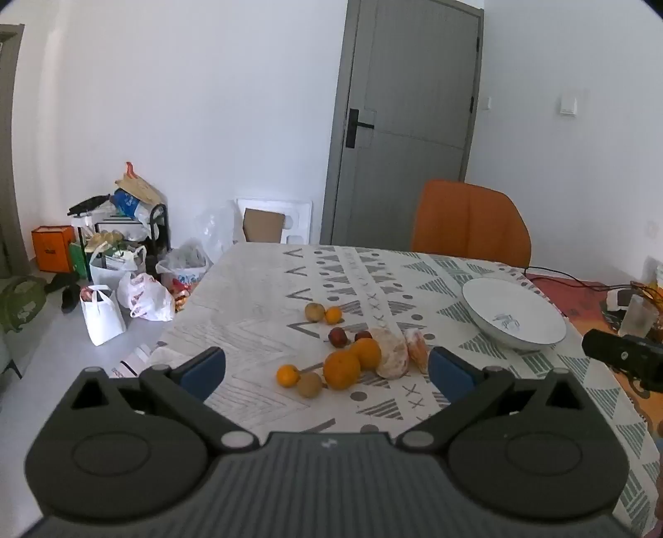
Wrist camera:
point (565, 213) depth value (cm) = 98.6
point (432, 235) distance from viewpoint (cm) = 90.2
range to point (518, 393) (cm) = 7.7
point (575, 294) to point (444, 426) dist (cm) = 86.4
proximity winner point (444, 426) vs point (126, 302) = point (444, 426)
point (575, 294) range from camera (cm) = 64.0
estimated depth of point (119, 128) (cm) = 149.2
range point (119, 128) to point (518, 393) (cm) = 224.7
